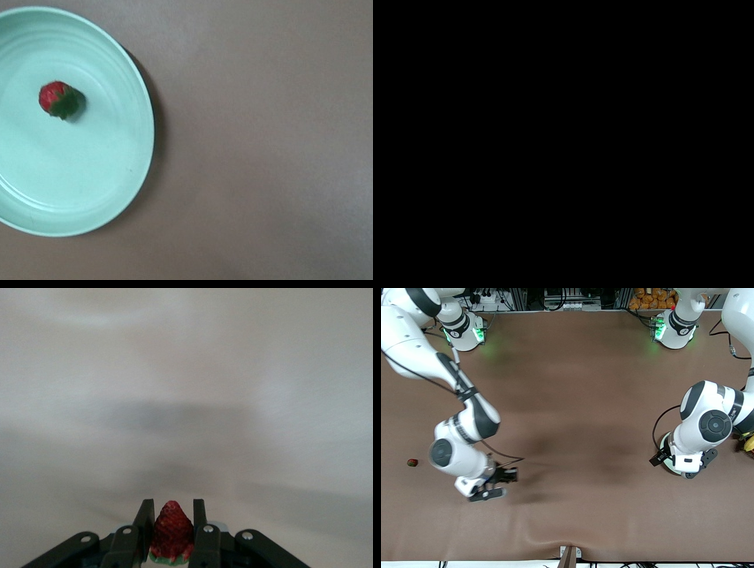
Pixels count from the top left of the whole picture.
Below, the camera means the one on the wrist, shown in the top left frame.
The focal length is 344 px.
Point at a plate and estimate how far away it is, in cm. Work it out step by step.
Position in the image: (42, 169)
Opposite edges: (45, 7), (45, 235)
Apparent size = 235 − 7 = 228 px
Actual size ≈ 19.7 cm
Distance = focal length × actual size ÷ apparent size = 344 × 19.7 ÷ 228 = 29.7 cm
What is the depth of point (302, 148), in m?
0.302
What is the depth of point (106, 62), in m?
0.296
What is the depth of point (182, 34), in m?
0.293
